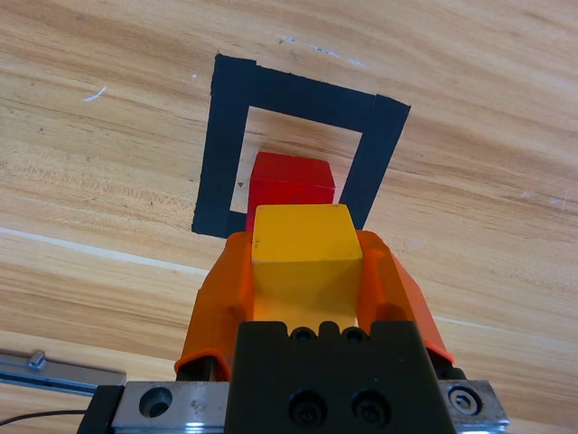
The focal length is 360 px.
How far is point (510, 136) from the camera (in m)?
0.191
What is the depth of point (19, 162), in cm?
20.0
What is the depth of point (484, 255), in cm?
22.7
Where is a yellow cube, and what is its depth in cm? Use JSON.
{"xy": [300, 237], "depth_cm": 13.4}
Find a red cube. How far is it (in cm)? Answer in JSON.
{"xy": [291, 183], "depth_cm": 16.2}
